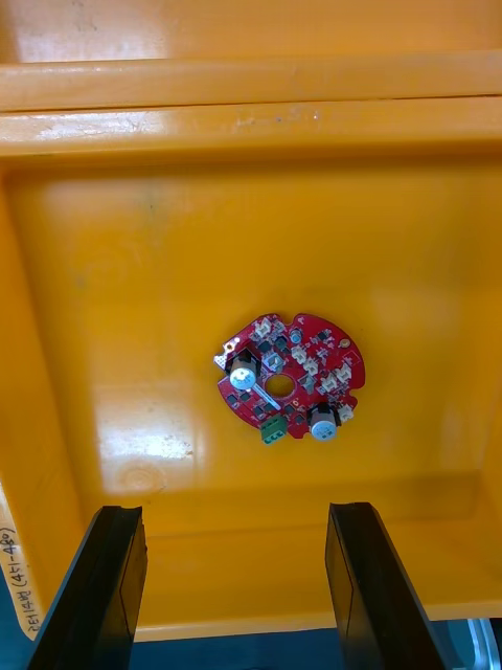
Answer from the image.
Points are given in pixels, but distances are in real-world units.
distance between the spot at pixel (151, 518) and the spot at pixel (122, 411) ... 0.096 m
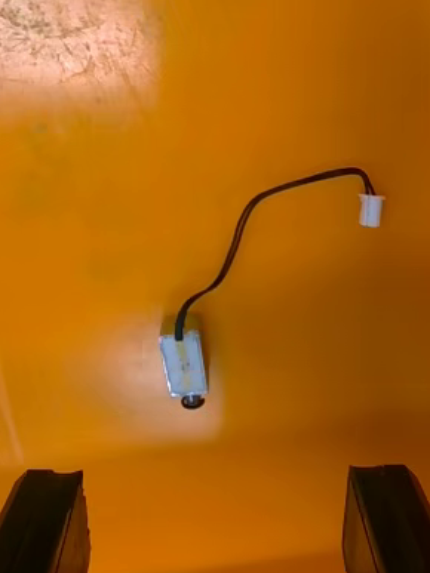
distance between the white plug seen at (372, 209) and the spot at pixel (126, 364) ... 0.083 m
